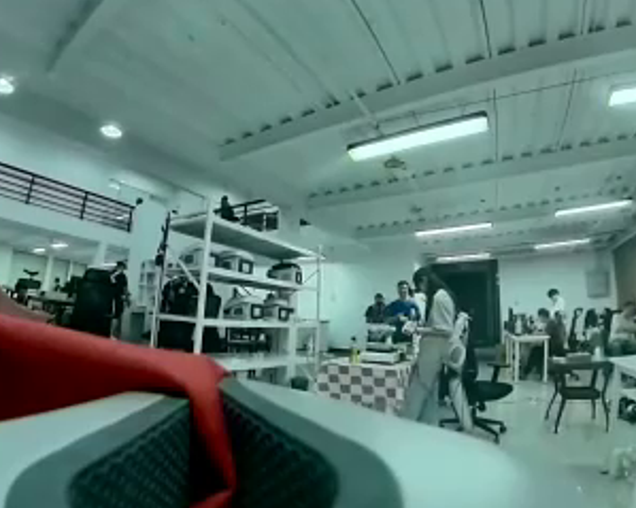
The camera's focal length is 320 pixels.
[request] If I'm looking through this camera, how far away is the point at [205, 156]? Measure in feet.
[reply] 10.7 feet.
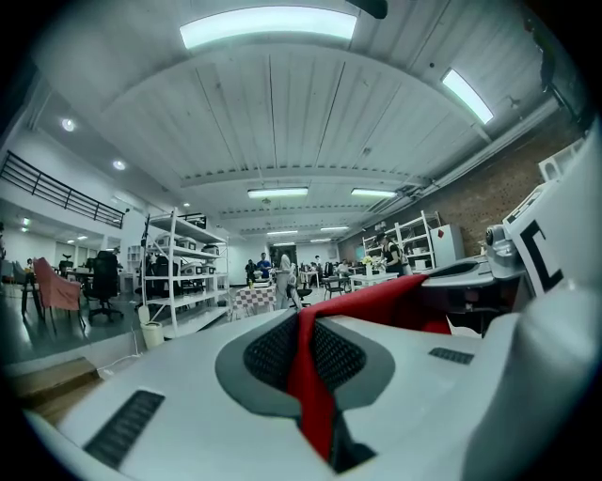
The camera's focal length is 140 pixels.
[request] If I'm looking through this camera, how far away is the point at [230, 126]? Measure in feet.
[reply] 5.1 feet.
